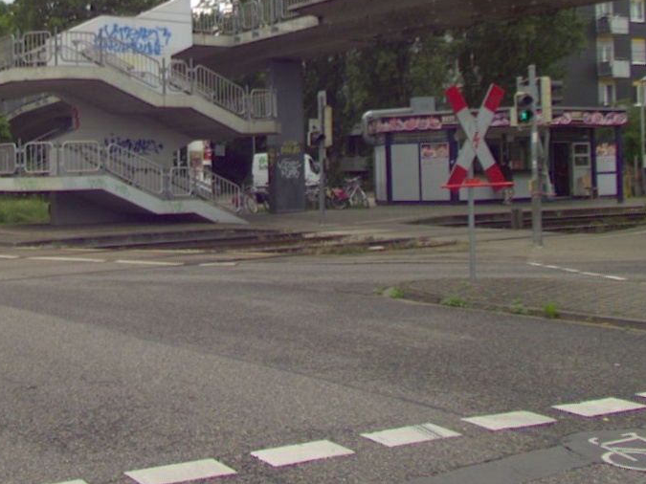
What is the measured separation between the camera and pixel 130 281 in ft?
44.9

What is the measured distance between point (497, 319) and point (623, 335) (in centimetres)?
111

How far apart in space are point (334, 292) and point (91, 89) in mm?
15549

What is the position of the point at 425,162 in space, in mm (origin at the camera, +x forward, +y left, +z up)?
(35246, -3433, 2751)

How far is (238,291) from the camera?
39.6 feet

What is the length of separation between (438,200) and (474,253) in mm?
17064

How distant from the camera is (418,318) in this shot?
9741mm

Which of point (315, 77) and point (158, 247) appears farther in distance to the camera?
point (315, 77)

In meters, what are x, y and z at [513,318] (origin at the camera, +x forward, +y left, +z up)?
(9.78, -1.71, -0.68)

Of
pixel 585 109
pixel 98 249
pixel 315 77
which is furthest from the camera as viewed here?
pixel 315 77

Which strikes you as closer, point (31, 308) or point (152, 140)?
point (31, 308)

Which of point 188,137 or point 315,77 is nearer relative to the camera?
point 188,137

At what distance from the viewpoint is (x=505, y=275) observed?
13.7 metres

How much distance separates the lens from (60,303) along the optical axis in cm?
1093

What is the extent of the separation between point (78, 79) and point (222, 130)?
4861 millimetres

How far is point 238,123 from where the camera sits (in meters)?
27.4

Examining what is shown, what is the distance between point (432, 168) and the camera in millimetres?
35136

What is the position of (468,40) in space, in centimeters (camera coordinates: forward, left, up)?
(5810, -815, 1140)

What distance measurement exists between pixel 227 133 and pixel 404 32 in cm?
564

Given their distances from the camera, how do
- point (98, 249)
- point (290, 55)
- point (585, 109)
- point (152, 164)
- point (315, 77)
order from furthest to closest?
point (315, 77), point (585, 109), point (290, 55), point (152, 164), point (98, 249)

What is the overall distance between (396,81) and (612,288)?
48.2 meters

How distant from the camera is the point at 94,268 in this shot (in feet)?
54.8

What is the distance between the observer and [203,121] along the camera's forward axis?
27091 millimetres
